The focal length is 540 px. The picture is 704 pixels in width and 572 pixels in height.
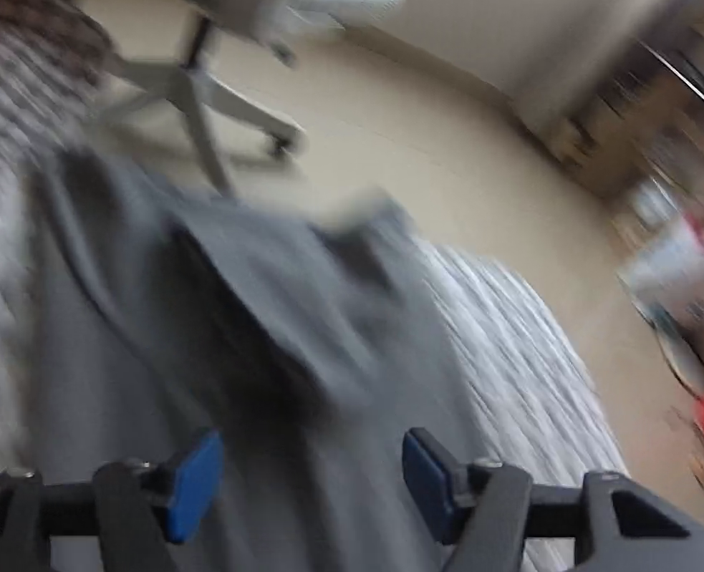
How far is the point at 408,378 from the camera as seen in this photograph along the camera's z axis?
335 millimetres

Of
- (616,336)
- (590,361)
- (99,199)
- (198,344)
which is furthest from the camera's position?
(616,336)

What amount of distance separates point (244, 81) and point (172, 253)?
1269 mm

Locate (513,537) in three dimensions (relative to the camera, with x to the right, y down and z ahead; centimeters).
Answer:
(2.7, 4.0, 7.6)

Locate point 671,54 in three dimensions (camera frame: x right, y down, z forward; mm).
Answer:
(1535, -1111, 2045)

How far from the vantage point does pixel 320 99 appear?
1559 mm

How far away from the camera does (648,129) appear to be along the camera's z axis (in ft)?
6.864

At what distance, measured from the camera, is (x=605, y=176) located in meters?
2.260

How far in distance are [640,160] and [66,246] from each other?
2.447 m

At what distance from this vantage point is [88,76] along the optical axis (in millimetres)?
512

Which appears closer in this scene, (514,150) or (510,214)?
(510,214)

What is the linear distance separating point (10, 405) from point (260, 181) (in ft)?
3.189

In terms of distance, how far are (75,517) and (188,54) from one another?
1042mm

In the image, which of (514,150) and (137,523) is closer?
(137,523)

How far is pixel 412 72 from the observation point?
2.145 m

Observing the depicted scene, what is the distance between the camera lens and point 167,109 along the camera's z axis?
112.7cm

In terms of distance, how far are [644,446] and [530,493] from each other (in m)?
1.406

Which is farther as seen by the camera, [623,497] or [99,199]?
[99,199]

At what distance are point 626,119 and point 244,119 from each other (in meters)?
1.765

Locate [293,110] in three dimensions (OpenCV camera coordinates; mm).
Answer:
(-157, -492, 1440)

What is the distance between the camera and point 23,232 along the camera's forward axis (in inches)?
10.51

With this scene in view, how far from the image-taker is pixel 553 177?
2.155 metres

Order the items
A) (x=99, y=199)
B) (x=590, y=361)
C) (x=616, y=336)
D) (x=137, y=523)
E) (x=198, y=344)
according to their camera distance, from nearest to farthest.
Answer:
(x=137, y=523) < (x=198, y=344) < (x=99, y=199) < (x=590, y=361) < (x=616, y=336)
